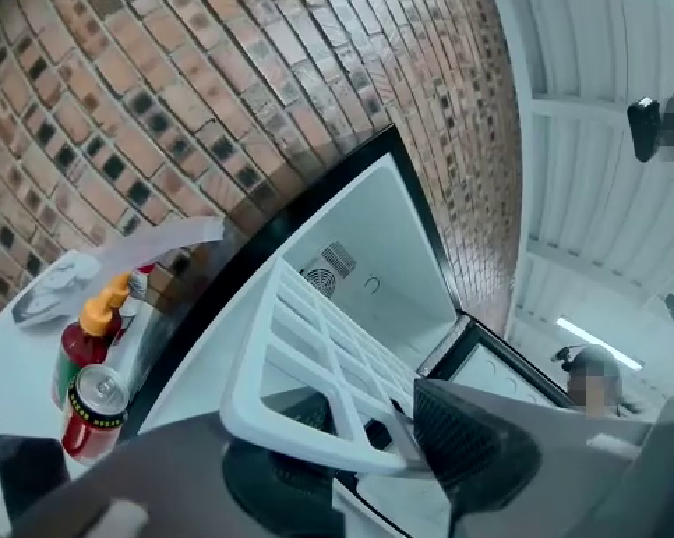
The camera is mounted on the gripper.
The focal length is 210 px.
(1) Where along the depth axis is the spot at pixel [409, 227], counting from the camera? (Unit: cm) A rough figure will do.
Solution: ~26 cm
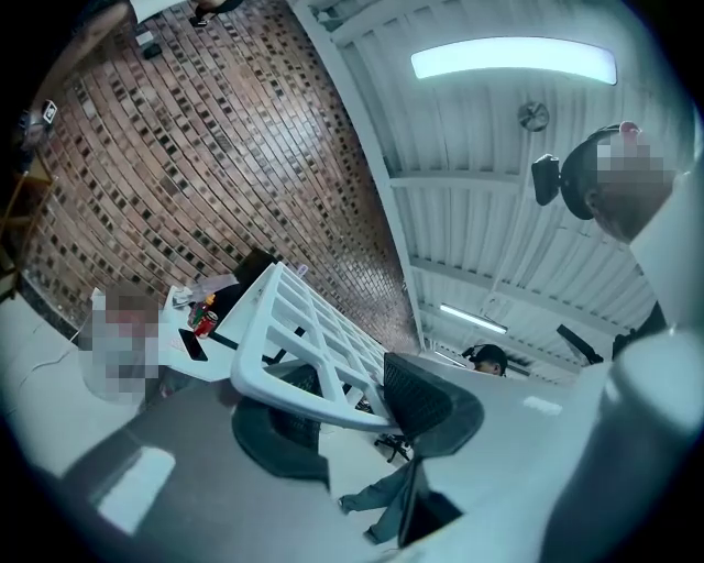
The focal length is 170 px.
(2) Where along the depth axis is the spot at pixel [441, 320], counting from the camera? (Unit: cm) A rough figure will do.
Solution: ~388 cm
